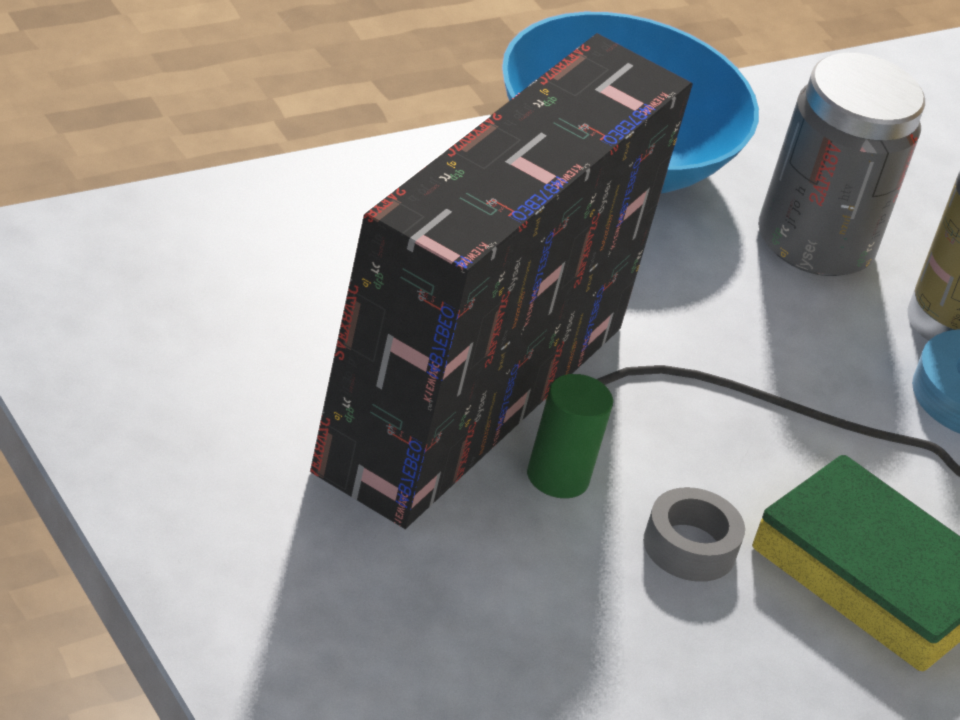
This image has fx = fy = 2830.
[INFO] depth of the box located at (494,276): 1.34 m
[INFO] depth reading for the jar located at (842,164): 1.58 m
[INFO] camera-to-pixel (382,448) distance: 1.39 m
[INFO] pixel (559,79) camera range: 1.44 m
[INFO] estimated depth of pixel (458,207): 1.34 m
[INFO] line length the jar located at (842,164) to the box located at (494,276): 0.32 m
